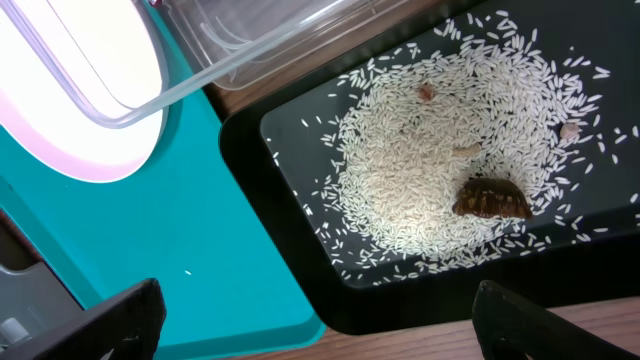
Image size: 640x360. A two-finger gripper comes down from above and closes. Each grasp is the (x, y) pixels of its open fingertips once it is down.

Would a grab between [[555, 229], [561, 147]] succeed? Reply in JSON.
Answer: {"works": false, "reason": "misses"}

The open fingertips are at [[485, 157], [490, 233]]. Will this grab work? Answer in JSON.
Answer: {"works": true}

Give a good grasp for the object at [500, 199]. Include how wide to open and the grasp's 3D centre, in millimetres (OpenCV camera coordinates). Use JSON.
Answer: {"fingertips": [[487, 221], [489, 169]], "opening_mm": 36, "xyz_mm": [109, 11, 205]}

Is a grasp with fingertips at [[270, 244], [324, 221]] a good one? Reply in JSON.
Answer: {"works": true}

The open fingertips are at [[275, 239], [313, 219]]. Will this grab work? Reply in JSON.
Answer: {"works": true}

